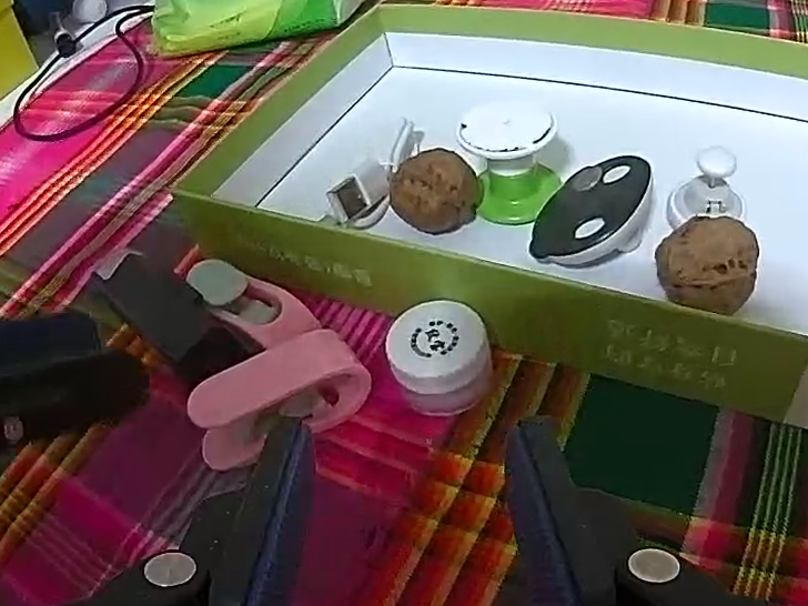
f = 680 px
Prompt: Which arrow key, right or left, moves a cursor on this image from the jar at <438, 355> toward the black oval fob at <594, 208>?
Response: Right.

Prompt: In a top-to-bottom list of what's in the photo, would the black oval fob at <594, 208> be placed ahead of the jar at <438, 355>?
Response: Yes.

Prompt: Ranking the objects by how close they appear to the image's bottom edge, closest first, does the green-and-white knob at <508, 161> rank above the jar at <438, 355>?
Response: No.

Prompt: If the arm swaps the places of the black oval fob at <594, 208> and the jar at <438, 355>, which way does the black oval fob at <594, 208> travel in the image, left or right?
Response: Left.

